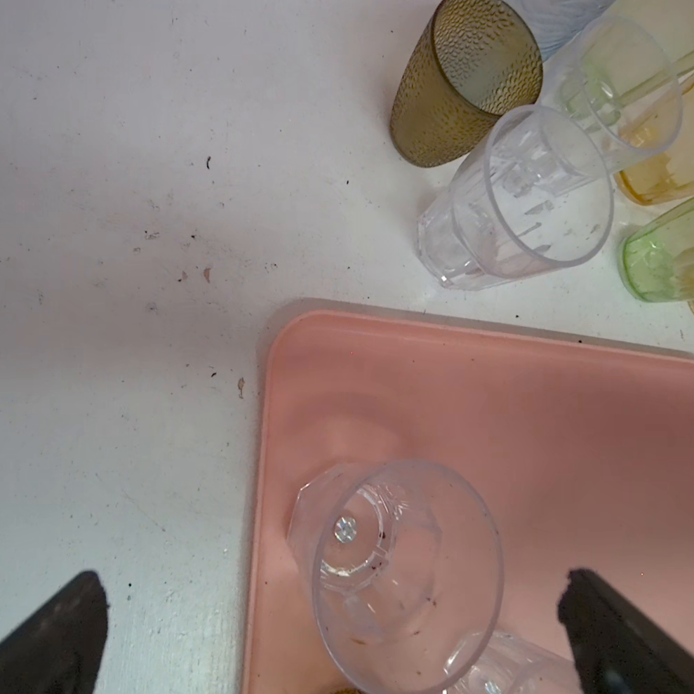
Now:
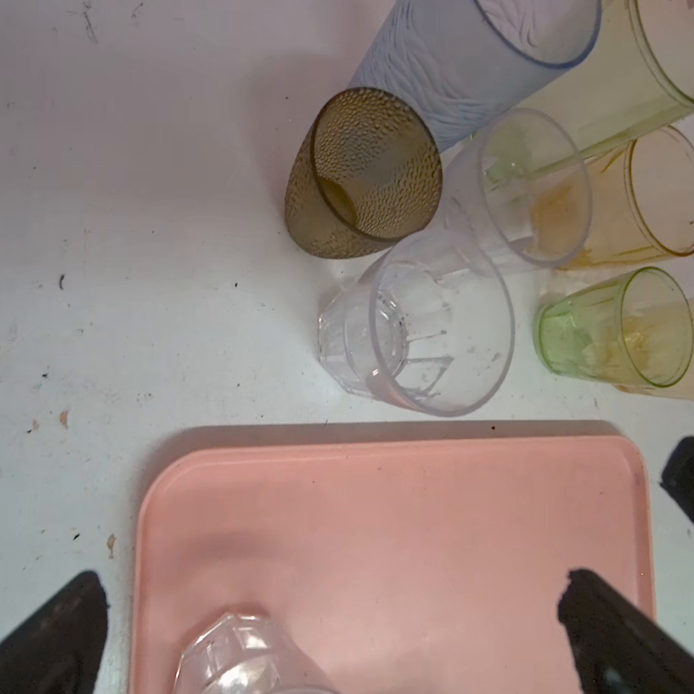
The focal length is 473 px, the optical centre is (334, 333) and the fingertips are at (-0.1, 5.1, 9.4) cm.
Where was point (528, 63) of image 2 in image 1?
out of view
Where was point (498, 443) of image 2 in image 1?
[585, 352]
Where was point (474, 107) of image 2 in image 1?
[576, 0]
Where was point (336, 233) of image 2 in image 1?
[449, 112]
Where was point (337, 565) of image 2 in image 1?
[436, 440]
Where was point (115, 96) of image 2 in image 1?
[253, 20]
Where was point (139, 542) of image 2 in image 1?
[265, 387]
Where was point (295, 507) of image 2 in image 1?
[399, 381]
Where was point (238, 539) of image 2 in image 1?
[349, 400]
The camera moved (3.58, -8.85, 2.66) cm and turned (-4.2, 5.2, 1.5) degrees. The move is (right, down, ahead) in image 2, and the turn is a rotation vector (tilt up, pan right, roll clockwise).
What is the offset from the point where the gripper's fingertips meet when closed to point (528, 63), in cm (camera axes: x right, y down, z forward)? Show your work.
Match in image 1: out of view, so can't triangulate
Estimated depth ≈ 19.3 cm
Right of the camera ≈ 7.9 cm
Down from the camera ≈ -10.3 cm
Offset = (right, down, depth) − fingertips = (7.9, -10.3, 19.3) − (-0.1, 5.1, 9.4) = (8.0, -15.4, 9.9) cm
Between the fingers? no
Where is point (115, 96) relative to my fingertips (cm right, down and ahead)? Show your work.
Match in image 1: (253, 20)
Lens distortion: small, but non-square pixels can throw off triangulation
Estimated depth ≈ 26.0 cm
Right of the camera ≈ -12.1 cm
Down from the camera ≈ -12.2 cm
Offset = (right, down, depth) − fingertips = (-12.1, -12.2, 26.0) − (-0.1, 5.1, 9.4) = (-12.0, -17.3, 16.6) cm
Between the fingers? no
